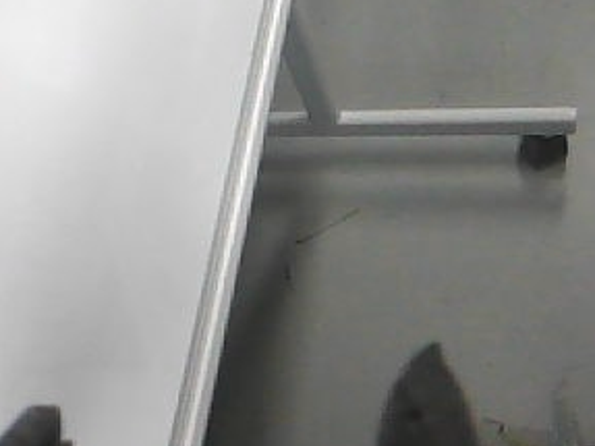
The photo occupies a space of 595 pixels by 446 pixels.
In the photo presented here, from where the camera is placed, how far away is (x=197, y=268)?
1.582ft

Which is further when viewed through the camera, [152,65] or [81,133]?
[152,65]

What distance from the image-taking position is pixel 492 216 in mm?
1285

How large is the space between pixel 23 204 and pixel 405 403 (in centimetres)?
33.4

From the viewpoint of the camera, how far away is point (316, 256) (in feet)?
4.344

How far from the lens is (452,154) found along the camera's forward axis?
52.77 inches

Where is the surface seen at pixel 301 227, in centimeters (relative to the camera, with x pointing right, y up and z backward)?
(0.5, -0.6, -134.8)

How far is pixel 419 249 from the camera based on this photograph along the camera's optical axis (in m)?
1.290

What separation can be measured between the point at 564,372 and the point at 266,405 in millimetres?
352

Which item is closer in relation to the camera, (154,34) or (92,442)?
(92,442)

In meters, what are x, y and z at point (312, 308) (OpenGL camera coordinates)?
(0.018, -0.108, -1.291)

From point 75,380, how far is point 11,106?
0.392 ft

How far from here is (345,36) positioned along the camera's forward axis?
4.837ft

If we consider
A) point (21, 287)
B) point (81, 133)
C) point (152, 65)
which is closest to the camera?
point (21, 287)

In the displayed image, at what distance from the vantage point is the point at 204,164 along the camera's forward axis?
1.620ft

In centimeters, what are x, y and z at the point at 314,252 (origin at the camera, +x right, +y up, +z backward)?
(2.1, -3.8, -132.6)

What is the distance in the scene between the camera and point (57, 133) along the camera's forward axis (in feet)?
1.437

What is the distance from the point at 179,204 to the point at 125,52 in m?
0.075

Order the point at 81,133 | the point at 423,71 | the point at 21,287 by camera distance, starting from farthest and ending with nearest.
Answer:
1. the point at 423,71
2. the point at 81,133
3. the point at 21,287

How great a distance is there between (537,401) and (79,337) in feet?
2.731

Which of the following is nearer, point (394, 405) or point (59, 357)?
point (394, 405)

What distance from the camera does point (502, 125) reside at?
1233 millimetres

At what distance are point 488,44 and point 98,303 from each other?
3.479 ft
